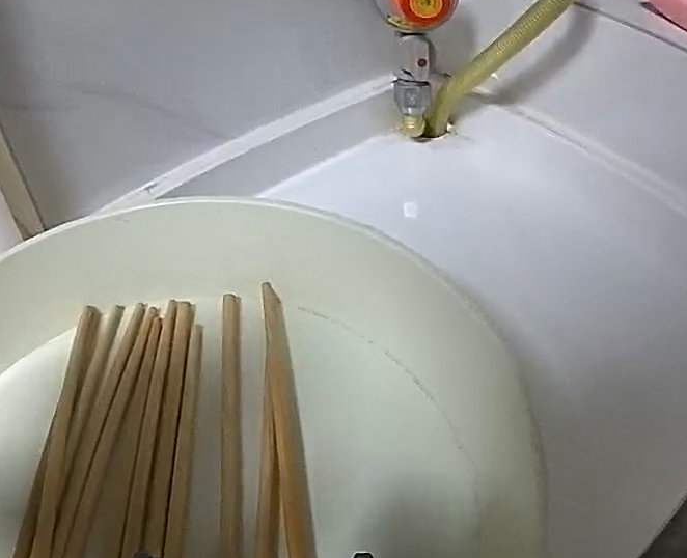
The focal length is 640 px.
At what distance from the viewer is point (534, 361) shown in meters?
0.333

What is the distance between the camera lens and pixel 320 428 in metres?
0.271

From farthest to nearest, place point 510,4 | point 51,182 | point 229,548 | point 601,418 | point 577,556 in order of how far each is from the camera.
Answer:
1. point 510,4
2. point 51,182
3. point 601,418
4. point 577,556
5. point 229,548

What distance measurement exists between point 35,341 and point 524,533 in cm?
25.9

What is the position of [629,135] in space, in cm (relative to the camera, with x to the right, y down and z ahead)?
(18.9, -10.3, 38.8)

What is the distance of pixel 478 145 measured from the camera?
48.8 cm

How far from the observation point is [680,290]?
0.372m

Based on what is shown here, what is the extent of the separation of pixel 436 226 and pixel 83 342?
0.762ft

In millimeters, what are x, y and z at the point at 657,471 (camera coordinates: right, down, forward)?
(159, 85, 280)

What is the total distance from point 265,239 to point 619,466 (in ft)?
0.674

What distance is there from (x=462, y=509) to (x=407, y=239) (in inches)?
8.05

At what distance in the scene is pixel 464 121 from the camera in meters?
0.491

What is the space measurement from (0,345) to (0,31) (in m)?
0.167

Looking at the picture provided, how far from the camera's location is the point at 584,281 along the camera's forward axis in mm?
378

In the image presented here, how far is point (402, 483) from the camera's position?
251mm

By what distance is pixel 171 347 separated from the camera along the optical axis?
12.01 inches

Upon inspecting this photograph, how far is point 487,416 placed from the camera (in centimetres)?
23.7

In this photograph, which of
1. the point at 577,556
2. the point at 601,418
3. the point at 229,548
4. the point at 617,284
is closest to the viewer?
the point at 229,548

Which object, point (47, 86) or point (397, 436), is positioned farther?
point (47, 86)

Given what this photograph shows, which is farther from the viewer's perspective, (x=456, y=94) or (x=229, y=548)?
(x=456, y=94)

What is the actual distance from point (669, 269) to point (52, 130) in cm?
38.6

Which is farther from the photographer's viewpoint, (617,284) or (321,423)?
(617,284)

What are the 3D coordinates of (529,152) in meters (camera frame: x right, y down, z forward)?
(0.137, -0.097, 0.453)
